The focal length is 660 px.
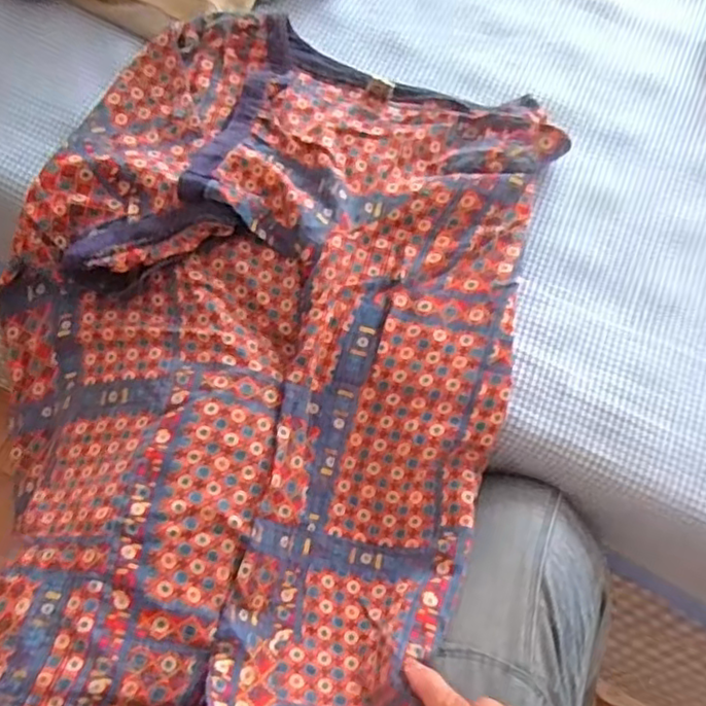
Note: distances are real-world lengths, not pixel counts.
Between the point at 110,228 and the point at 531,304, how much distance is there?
326mm

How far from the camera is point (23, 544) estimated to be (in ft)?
1.384

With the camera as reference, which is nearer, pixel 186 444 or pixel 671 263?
pixel 186 444

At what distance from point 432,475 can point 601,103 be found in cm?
36.5

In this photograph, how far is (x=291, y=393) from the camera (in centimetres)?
45.8

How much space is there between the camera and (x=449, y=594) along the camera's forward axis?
17.29 inches

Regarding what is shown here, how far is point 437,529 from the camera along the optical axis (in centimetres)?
47.5

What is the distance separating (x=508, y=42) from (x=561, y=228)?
0.605 ft

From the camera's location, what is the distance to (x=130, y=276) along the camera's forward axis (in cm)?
47.5

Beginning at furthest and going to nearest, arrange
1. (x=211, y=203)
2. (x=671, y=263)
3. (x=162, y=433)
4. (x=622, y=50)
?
(x=622, y=50) > (x=671, y=263) > (x=211, y=203) > (x=162, y=433)

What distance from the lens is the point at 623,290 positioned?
0.564m

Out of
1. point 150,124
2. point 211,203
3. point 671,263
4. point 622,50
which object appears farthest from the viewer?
point 622,50

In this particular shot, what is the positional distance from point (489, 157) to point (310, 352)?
0.214 metres

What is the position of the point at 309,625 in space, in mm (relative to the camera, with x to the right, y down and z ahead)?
(-30, 187, 441)

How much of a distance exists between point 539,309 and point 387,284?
12.5 centimetres

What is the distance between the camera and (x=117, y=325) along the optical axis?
0.474 metres

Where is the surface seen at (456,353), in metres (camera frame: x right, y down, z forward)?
(0.071, 0.002, 0.493)

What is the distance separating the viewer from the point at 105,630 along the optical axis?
371 mm

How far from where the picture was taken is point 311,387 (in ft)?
1.564

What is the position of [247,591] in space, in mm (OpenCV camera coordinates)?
(-70, 157, 420)

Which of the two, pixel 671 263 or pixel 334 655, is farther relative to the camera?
pixel 671 263

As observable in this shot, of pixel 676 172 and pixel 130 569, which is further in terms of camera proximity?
pixel 676 172

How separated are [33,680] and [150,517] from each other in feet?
0.380
